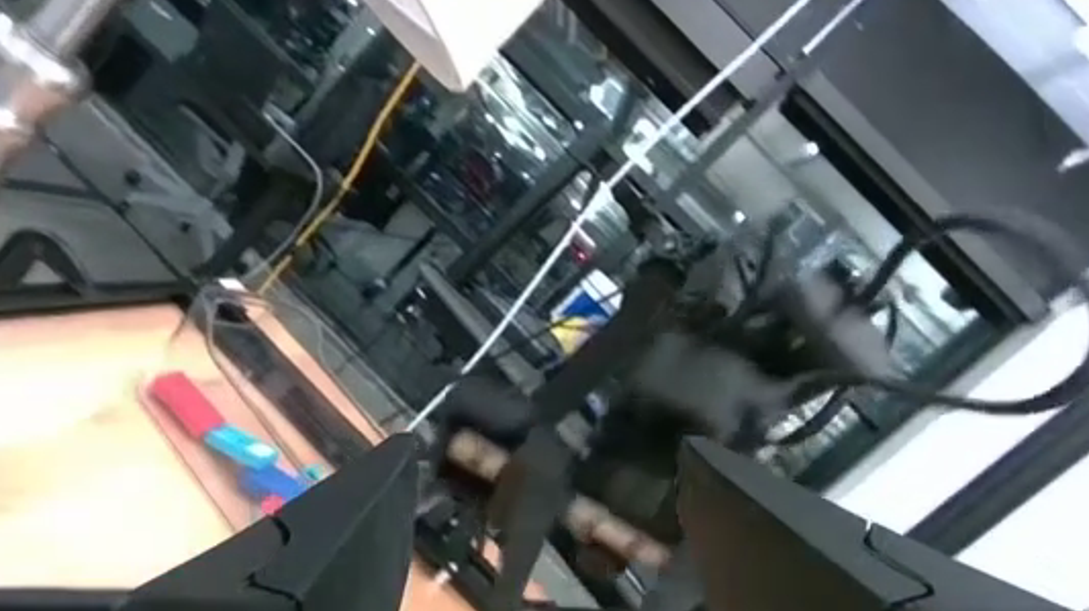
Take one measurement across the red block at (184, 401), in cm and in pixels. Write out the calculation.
Physical size ≈ 6.4 cm
Edge pixels: (161, 376), (211, 430)
Size in pixels = √((211 - 161)² + (430 - 376)²) = 74 px
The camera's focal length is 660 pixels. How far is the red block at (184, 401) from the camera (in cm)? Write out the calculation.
Distance from the camera = focal length · physical size / size in pixels = 660 · 6.4 / 74 = 57.1 cm
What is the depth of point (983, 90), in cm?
301.6
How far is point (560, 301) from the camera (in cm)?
148.2
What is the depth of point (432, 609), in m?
0.652
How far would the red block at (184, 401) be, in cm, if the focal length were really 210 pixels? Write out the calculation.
Distance from the camera = focal length · physical size / size in pixels = 210 · 6.4 / 74 = 18.2 cm
